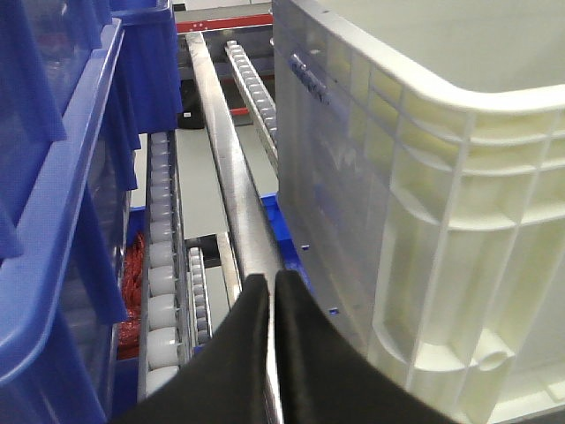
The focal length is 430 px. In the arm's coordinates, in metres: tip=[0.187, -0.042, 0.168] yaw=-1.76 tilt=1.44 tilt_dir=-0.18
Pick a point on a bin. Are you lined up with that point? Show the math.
Bin: at (424, 194)
Spot straight below the gripper: (277, 374)
Gap right in the image ≈ 0.068 m
Gap up in the image ≈ 0.076 m
Image right, in the arm's axes = (cos(yaw), sin(yaw)) = (cos(-1.76), sin(-1.76)) = (-0.188, -0.982)
Image up, in the arm's axes = (-sin(yaw), cos(yaw)) = (0.982, -0.188)
Move = gap right · image right + gap up · image up = 0.068 · (-0.188, -0.982) + 0.076 · (0.982, -0.188) = (0.062, -0.081) m
New position = tip + move = (0.187, -0.042) + (0.062, -0.081) = (0.249, -0.123) m
Length of the move = √(0.062² + (-0.081)²) = 0.102 m
Lined up (within 0.02 m)? 0.102 ≥ 0.02, so no
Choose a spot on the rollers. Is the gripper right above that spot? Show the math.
Rollers: at (163, 291)
Spot straight below the gripper: (277, 374)
Gap right in the image ≈ -0.102 m
Gap up in the image ≈ 0.205 m
Image right, in the arm's axes = (cos(yaw), sin(yaw)) = (cos(-1.76), sin(-1.76)) = (-0.188, -0.982)
Image up, in the arm's axes = (-sin(yaw), cos(yaw)) = (0.982, -0.188)
Move = gap right · image right + gap up · image up = -0.102 · (-0.188, -0.982) + 0.205 · (0.982, -0.188) = (0.220, 0.062) m
New position = tip + move = (0.187, -0.042) + (0.220, 0.062) = (0.407, 0.020) m
Length of the move = √(0.220² + 0.062²) = 0.229 m
Lined up (within 0.02 m)? 0.229 ≥ 0.02, so no
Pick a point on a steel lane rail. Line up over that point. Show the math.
Steel lane rail: at (232, 177)
Spot straight below the gripper: (277, 374)
Gap right in the image ≈ -0.044 m
Gap up in the image ≈ 0.319 m
Image right, in the arm's axes = (cos(yaw), sin(yaw)) = (cos(-1.76), sin(-1.76)) = (-0.188, -0.982)
Image up, in the arm's axes = (-sin(yaw), cos(yaw)) = (0.982, -0.188)
Move = gap right · image right + gap up · image up = -0.044 · (-0.188, -0.982) + 0.319 · (0.982, -0.188) = (0.322, -0.017) m
New position = tip + move = (0.187, -0.042) + (0.322, -0.017) = (0.509, -0.059) m
Length of the move = √(0.322² + (-0.017)²) = 0.322 m
Already lined up (within 0.02 m)? 0.322 ≥ 0.02, so no
